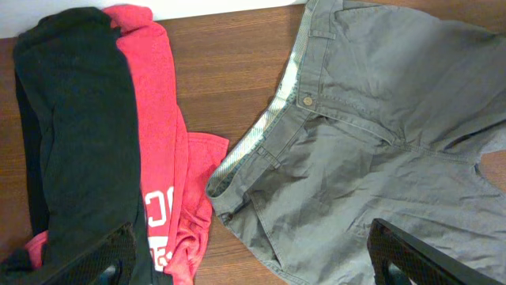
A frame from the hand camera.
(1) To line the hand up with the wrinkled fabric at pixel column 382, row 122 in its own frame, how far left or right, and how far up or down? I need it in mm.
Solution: 220 mm right, 90 mm down.
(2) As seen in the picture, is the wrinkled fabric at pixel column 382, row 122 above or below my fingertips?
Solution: Above.
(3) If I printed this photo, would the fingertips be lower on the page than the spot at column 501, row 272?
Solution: No.
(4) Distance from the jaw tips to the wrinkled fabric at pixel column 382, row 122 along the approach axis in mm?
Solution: 341 mm.
